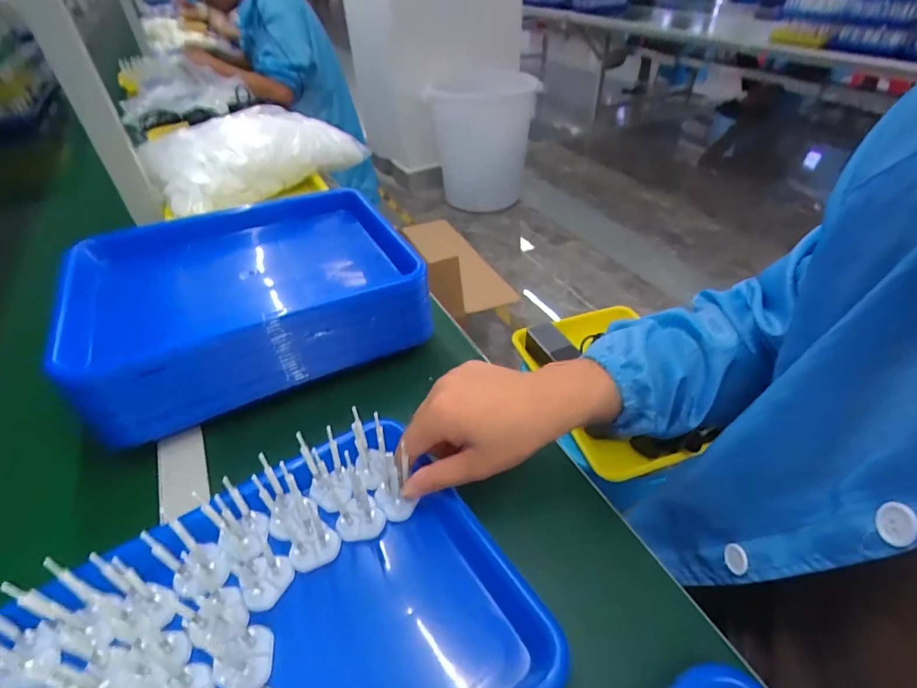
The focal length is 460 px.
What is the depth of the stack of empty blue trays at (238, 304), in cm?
51.9
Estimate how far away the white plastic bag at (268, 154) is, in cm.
75.7
